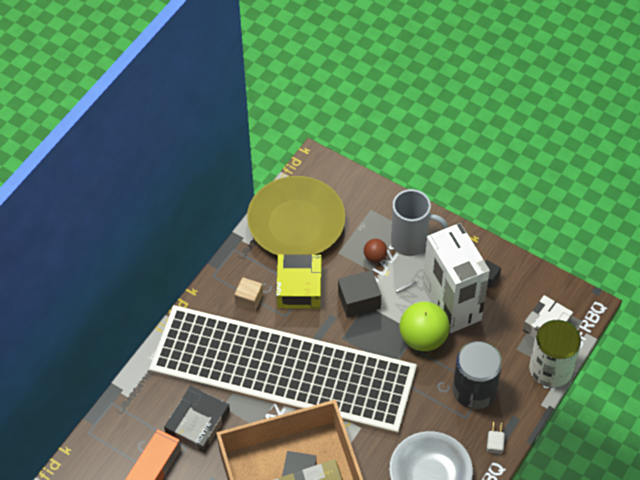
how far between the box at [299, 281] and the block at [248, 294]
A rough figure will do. Around 0.1 m.
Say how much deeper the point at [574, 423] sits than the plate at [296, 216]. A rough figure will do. Around 0.6 m.
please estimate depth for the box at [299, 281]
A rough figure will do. Around 2.7 m.
